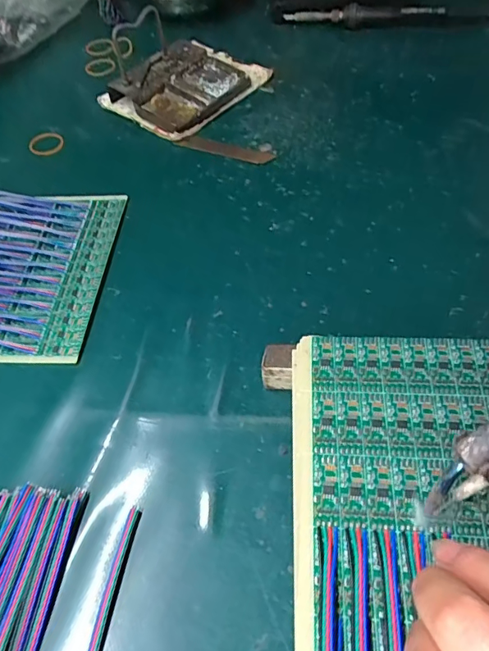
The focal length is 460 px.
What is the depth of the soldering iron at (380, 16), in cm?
53.1
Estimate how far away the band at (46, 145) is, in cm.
44.8
